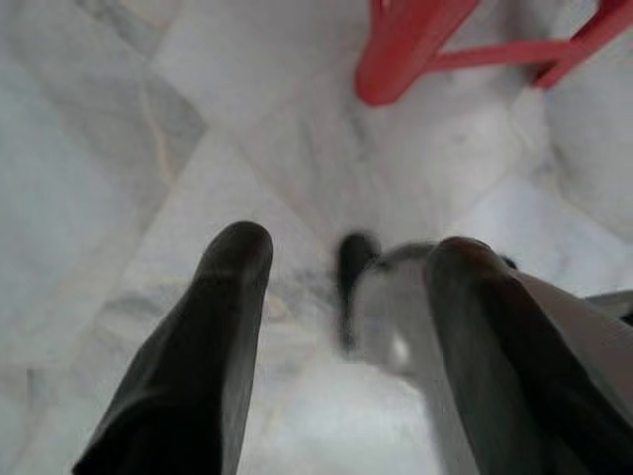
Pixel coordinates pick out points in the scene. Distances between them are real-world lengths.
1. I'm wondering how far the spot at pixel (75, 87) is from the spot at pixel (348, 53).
42.1 centimeters
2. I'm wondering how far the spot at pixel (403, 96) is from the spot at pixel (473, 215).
22.2 centimeters
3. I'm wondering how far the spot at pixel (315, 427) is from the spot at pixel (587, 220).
56.8 centimeters
